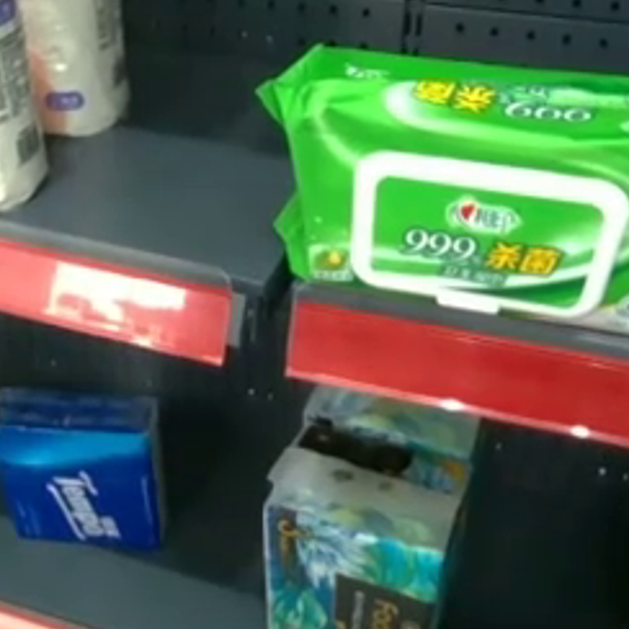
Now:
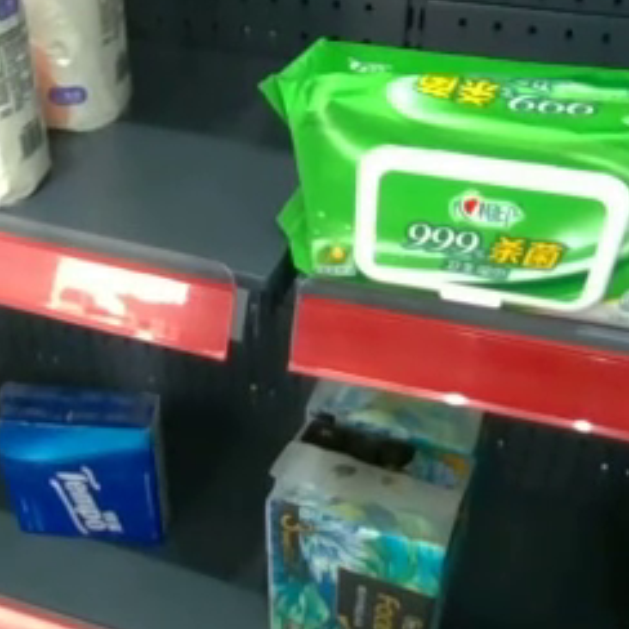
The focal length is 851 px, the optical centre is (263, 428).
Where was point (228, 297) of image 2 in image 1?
[225, 303]
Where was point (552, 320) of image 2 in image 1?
[550, 326]
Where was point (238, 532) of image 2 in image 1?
[236, 537]
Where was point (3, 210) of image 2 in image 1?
[0, 215]
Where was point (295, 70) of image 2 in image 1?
[291, 76]
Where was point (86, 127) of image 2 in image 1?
[83, 132]
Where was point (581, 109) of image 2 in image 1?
[578, 115]
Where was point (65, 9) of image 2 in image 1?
[62, 14]
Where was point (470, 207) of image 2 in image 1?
[467, 213]
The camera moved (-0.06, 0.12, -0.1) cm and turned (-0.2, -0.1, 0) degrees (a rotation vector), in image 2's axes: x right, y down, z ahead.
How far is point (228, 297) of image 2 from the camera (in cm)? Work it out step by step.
Same point in image 1: (225, 303)
Lens distortion: small
Without the rotation = (225, 303) rotated by (0.2, 0.1, 0) degrees = (226, 300)
Parallax in y = 300 - 297 = 3 px, too small to triangulate
Depth by eye ≈ 42.8 cm
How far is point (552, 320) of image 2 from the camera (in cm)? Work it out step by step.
Same point in image 1: (550, 326)
Lens distortion: small
Without the rotation = (550, 326) rotated by (0.2, 0.1, 0) degrees = (552, 323)
Parallax in y = 323 - 320 = 3 px, too small to triangulate
Depth by eye ≈ 39.9 cm
